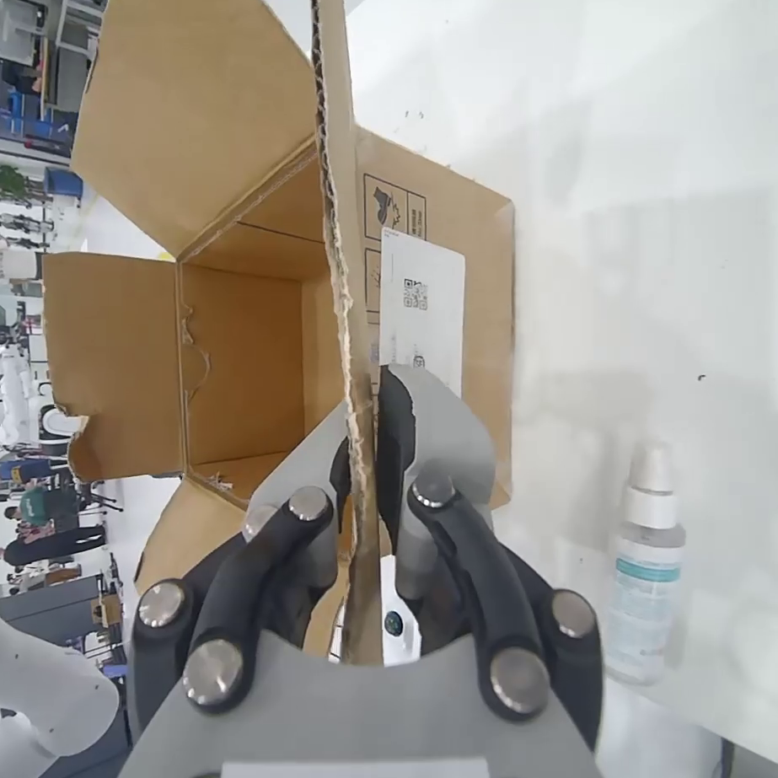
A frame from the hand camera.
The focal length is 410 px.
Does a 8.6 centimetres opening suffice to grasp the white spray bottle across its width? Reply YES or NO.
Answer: YES
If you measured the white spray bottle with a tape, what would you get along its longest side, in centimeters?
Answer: 14 centimetres
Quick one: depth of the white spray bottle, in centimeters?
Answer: 22 centimetres
